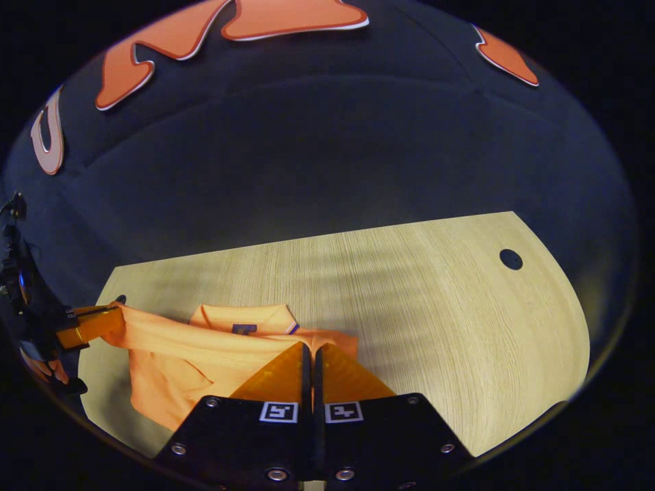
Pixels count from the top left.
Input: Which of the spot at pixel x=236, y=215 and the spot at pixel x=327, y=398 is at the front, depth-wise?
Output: the spot at pixel x=327, y=398
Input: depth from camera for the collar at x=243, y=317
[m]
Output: approximately 0.279 meters
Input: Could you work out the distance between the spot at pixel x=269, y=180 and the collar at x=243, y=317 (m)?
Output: approximately 0.224 meters
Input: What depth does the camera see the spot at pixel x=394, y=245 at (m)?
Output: approximately 0.376 meters
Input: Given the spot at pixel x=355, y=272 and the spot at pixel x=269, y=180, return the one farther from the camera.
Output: the spot at pixel x=355, y=272
